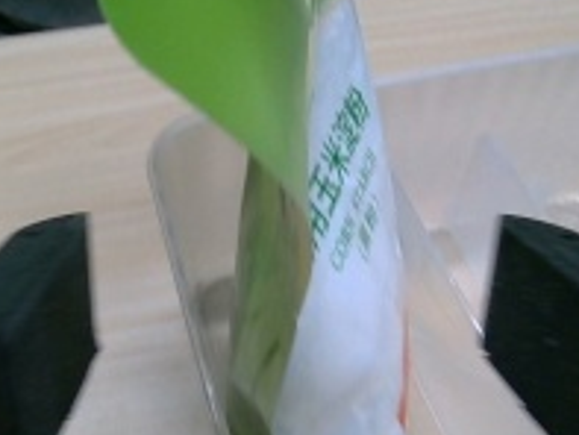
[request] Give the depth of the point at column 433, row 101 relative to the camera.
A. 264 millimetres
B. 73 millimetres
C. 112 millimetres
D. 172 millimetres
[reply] A. 264 millimetres
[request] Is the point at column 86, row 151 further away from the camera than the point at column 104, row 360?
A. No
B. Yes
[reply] B. Yes
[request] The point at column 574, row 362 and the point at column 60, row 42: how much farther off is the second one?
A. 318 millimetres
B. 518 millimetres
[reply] A. 318 millimetres
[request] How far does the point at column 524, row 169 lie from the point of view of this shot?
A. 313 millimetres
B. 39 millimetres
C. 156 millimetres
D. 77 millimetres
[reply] A. 313 millimetres
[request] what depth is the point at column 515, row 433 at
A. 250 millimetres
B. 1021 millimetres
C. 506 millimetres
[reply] A. 250 millimetres
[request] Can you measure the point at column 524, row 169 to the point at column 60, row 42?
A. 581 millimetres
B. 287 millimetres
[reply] B. 287 millimetres
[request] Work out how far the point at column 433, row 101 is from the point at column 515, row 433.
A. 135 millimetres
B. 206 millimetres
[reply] A. 135 millimetres
